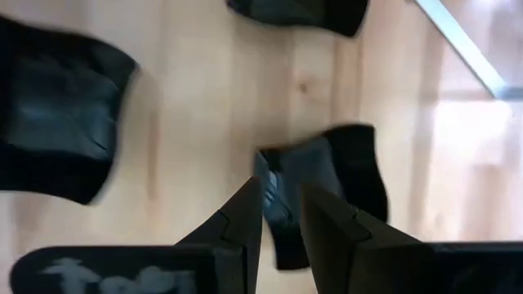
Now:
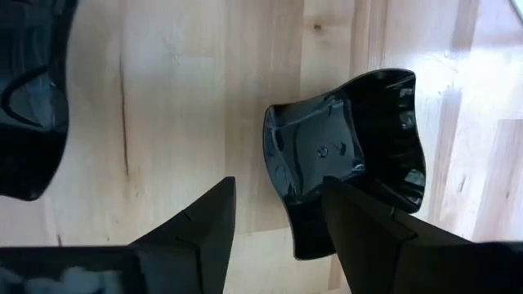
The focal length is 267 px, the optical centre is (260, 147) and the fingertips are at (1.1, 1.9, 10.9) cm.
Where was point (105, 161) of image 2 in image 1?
[136, 183]
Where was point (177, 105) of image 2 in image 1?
[194, 142]
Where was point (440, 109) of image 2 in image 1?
[412, 154]
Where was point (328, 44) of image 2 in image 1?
[312, 99]
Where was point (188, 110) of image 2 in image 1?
[202, 146]
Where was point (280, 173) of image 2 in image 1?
[270, 203]
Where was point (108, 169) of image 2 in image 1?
[137, 190]
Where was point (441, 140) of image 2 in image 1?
[416, 181]
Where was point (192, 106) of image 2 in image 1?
[204, 143]
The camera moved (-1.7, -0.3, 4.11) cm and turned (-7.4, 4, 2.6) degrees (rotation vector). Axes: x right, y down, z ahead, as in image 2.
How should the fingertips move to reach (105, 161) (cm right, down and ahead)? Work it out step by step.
Match in image 1: (136, 183)
Lens distortion: small
Without the rotation = (136, 183) rotated by (7.4, -4, -2.6) degrees = (115, 155)
Disparity in x = 115 - 105 = 10 px
Pixels from centre = 115 - 260 = -145 px
Depth = (focal length × move right - pixels from centre × move ahead) / disparity = (267 × (-1.7) - (-145) × 4.11) / 10 = (-453.9 - (-595.95)) / 10 = 142.05 / 10 = 14.2 cm
Right of the camera = (x - centre x) × depth / focal length = (105 - 260) × 14.2 / 267 = -8.2 cm
Down from the camera = (y - centre y) × depth / focal length = (161 - 147) × 14.2 / 267 = 0.7 cm
Offset = (right, down, depth) - fingertips = (-8.2, 0.7, 14.2) - (1.1, 1.9, 10.9) = (-9.3, -1.2, 3.3) cm
Between the fingers? no
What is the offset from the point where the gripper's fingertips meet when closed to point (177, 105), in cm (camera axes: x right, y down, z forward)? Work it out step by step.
Match in image 1: (194, 142)
Lens distortion: small
Without the rotation = (194, 142) rotated by (7.4, -4, -2.6) degrees = (172, 110)
Disparity in x = 172 - 177 = -5 px, too small to triangulate
Depth by eye ≈ 13.8 cm
Right of the camera = (x - centre x) × depth / focal length = (177 - 260) × 13.8 / 267 = -4.3 cm
Down from the camera = (y - centre y) × depth / focal length = (105 - 147) × 13.8 / 267 = -2.2 cm
Offset = (right, down, depth) - fingertips = (-4.3, -2.2, 13.8) - (1.1, 1.9, 10.9) = (-5.4, -4.1, 2.9) cm
Between the fingers? no
